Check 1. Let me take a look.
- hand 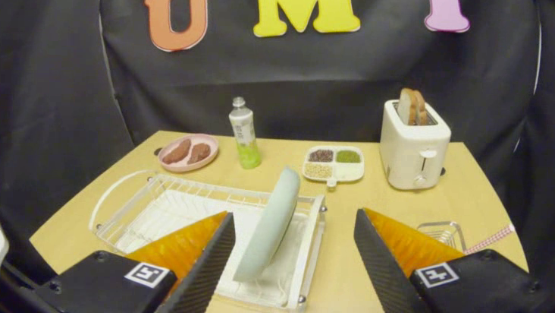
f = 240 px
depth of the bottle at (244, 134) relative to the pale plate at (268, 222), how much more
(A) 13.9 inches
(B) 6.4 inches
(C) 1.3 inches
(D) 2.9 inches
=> (A) 13.9 inches
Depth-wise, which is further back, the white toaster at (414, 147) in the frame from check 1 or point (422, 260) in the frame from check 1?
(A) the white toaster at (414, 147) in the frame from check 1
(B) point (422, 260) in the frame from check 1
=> (A) the white toaster at (414, 147) in the frame from check 1
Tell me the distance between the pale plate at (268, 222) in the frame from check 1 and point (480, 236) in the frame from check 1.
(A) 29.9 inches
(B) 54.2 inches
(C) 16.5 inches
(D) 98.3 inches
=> (C) 16.5 inches
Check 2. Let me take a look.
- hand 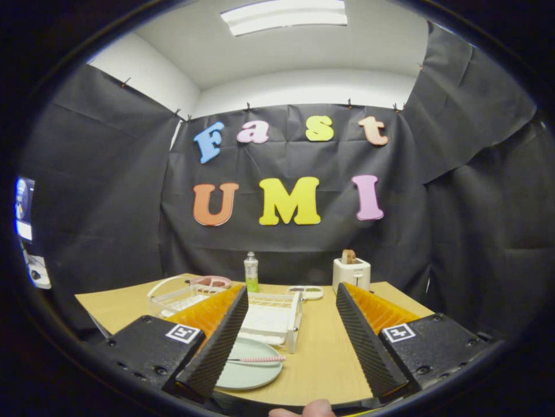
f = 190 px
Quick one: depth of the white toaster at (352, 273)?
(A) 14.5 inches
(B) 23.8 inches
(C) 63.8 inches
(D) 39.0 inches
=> (B) 23.8 inches
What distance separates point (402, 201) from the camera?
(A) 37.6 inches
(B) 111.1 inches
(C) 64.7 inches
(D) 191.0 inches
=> (A) 37.6 inches
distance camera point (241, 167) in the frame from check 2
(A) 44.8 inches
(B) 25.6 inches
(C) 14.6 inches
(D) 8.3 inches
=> (A) 44.8 inches
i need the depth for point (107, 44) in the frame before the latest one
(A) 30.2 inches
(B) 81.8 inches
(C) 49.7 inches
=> (A) 30.2 inches
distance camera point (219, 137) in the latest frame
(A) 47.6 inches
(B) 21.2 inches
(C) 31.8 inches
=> (A) 47.6 inches
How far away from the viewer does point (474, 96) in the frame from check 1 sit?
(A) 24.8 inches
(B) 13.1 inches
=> (A) 24.8 inches
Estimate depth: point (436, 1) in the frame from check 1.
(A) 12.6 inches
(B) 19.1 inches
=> (B) 19.1 inches
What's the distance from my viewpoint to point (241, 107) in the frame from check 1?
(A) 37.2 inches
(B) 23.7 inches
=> (B) 23.7 inches
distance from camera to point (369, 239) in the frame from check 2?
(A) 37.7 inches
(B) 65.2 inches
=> (A) 37.7 inches
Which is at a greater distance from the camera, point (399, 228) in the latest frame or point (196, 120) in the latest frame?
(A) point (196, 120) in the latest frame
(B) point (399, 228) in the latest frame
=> (A) point (196, 120) in the latest frame
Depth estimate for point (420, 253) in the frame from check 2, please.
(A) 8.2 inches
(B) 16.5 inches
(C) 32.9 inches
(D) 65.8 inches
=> (C) 32.9 inches
